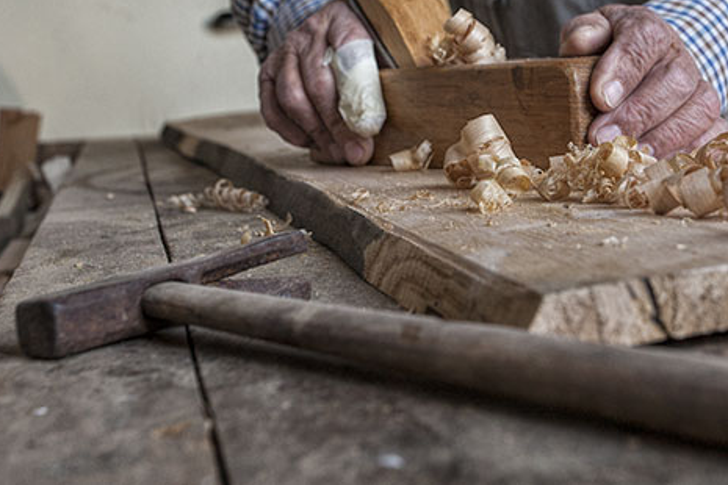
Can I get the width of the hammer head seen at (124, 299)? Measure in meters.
0.021 meters.
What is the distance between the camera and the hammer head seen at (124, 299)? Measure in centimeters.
46.8 centimeters.
